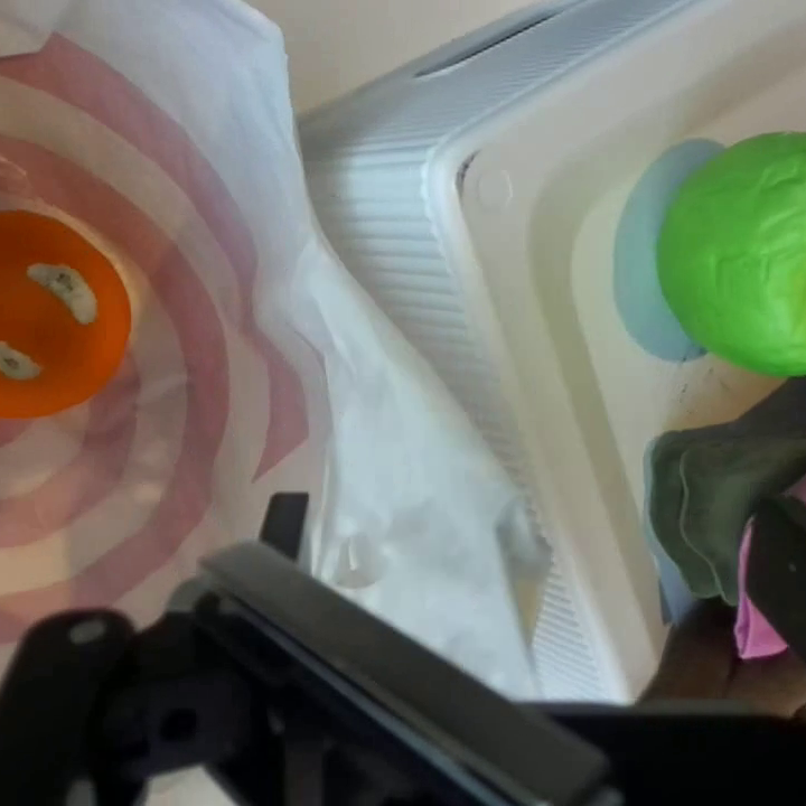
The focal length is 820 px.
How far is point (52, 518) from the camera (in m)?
0.35
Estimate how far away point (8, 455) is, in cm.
34.0
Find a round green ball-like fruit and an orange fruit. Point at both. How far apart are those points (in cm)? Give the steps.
Round green ball-like fruit: pixel (800, 225), depth ~ 25.3 cm
Orange fruit: pixel (19, 289), depth ~ 31.6 cm
Offset across the image ~ 26.8 cm
Depth offset = 31.6 - 25.3 = 6.3 cm
Straight-line distance = sqrt(offset across the image**2 + depth offset**2) = sqrt(26.8**2 + 6.3**2) = 27.5 cm
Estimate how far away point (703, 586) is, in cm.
35.0
